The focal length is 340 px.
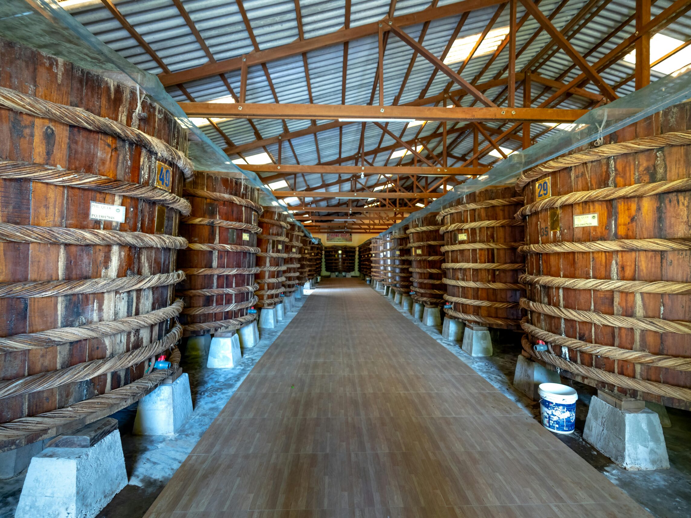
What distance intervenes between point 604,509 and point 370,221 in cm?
2984

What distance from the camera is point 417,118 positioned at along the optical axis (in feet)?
24.3

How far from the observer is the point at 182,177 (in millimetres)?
3333

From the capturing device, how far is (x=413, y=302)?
34.8 feet

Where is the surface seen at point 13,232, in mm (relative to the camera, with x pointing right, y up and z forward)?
(-1848, 146, 1902)

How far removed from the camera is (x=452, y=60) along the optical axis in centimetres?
978

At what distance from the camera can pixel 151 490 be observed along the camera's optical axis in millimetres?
2356

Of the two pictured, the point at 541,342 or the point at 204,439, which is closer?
the point at 204,439

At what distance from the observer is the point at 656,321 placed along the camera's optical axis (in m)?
2.61

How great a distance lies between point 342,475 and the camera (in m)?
2.47

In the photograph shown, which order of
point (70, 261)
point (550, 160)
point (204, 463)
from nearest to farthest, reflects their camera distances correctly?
1. point (70, 261)
2. point (204, 463)
3. point (550, 160)

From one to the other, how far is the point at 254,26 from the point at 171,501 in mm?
7350

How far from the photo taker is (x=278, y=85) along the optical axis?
8.52 meters

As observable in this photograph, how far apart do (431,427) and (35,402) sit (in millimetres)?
3012

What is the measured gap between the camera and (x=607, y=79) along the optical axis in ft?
33.2

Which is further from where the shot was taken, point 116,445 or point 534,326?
point 534,326

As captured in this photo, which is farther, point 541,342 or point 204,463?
point 541,342

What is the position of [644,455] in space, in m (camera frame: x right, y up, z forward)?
(2.33, -1.53, 2.60)

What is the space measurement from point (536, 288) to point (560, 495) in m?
2.03

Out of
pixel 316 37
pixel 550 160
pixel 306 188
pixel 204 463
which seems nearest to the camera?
pixel 204 463

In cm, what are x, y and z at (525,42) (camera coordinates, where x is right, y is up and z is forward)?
(508, 611, 948)

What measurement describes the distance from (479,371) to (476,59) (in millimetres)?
9417

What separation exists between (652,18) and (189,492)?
486 inches
